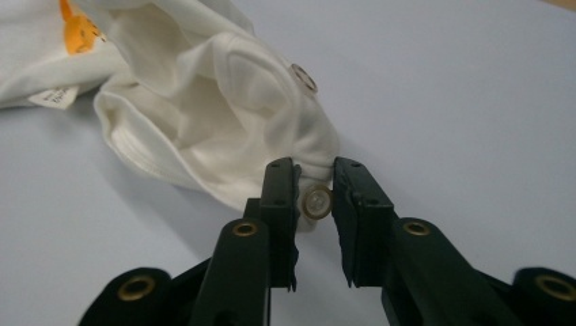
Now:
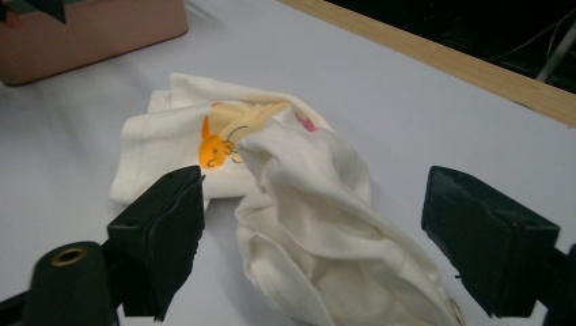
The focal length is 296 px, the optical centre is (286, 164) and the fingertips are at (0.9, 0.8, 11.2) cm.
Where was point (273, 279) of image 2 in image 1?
[134, 143]
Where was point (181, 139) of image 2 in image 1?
[35, 22]
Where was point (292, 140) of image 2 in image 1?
out of view
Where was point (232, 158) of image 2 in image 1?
[102, 38]
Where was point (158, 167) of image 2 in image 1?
[13, 58]
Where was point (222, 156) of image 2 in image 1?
[91, 39]
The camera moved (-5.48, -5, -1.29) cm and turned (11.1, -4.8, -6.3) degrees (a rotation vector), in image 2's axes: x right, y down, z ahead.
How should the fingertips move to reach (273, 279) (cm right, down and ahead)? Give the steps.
In image 1: (134, 143)
Lens distortion: small
Corrected for the turn = (134, 143) rotated by (-11.1, 4.8, 6.3) degrees = (164, 186)
Parallax in x = 164 − 273 = -109 px
Pixels from centre = 164 − 286 = -122 px
Depth = (focal length × move right − pixels from centre × move ahead) / parallax = (296 × (-5.48) − (-122) × (-1.29)) / (-109) = (-1622.08 − 157.38) / (-109) = -1779.46 / (-109) = 16.3 cm
Right of the camera = (x − centre x) × depth / focal length = (273 − 286) × 16.3 / 296 = -0.7 cm
Down from the camera = (y − centre y) × depth / focal length = (279 − 164) × 16.3 / 296 = 6.3 cm
Offset = (right, down, depth) − fingertips = (-0.7, 6.3, 16.3) − (0.9, 0.8, 11.2) = (-1.6, 5.5, 5.1) cm
Between the fingers? no
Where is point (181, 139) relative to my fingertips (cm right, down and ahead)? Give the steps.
In image 1: (35, 22)
Lens distortion: small
Corrected for the turn = (35, 22) rotated by (-11.1, 4.8, 6.3) degrees = (102, 72)
Parallax in x = 102 − 181 = -79 px
Pixels from centre = 102 − 286 = -184 px
Depth = (focal length × move right − pixels from centre × move ahead) / parallax = (296 × (-5.48) − (-184) × (-1.29)) / (-79) = (-1622.08 − 237.36) / (-79) = -1859.44 / (-79) = 23.5 cm
Right of the camera = (x − centre x) × depth / focal length = (181 − 286) × 23.5 / 296 = -8.3 cm
Down from the camera = (y − centre y) × depth / focal length = (139 − 164) × 23.5 / 296 = -2.0 cm
Offset = (right, down, depth) − fingertips = (-8.3, -2.0, 23.5) − (0.9, 0.8, 11.2) = (-9.2, -2.8, 12.3) cm
Between the fingers? no
